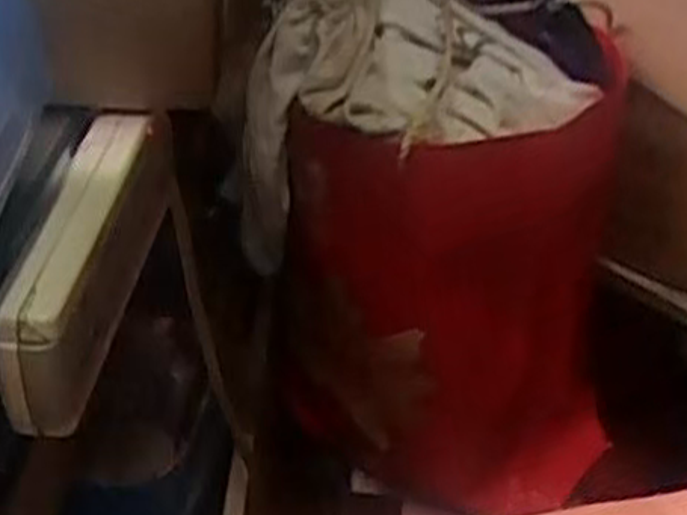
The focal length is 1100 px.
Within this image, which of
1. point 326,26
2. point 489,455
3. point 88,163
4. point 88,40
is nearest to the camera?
point 88,163

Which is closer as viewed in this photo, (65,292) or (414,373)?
(65,292)

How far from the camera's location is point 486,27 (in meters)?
0.789

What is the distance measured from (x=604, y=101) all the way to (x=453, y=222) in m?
0.128

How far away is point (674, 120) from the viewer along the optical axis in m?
0.780

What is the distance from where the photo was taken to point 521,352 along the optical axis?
0.858 metres

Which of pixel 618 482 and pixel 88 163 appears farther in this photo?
pixel 618 482

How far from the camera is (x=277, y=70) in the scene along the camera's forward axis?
784mm

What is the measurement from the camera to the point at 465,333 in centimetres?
81.3

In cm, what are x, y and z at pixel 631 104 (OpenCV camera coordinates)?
(19.6, -10.3, 75.3)

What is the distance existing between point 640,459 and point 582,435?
0.059 m

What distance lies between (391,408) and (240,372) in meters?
0.176

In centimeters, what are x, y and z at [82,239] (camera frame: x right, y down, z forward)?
(-10.4, -0.7, 43.8)

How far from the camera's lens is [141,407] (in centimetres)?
70.9

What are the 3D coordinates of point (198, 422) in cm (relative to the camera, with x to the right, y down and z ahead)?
(-10.0, 11.3, 75.3)

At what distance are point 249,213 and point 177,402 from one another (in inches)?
5.75

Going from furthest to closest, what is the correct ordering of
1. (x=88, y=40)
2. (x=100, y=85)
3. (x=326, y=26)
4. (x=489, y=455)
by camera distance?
(x=489, y=455) → (x=326, y=26) → (x=100, y=85) → (x=88, y=40)

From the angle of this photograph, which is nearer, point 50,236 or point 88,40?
point 50,236

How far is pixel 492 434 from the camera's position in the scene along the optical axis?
896 millimetres

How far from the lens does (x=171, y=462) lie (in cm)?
72.5

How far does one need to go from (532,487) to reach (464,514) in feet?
0.205

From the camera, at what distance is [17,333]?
0.399m

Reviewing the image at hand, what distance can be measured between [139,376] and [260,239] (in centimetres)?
16.1
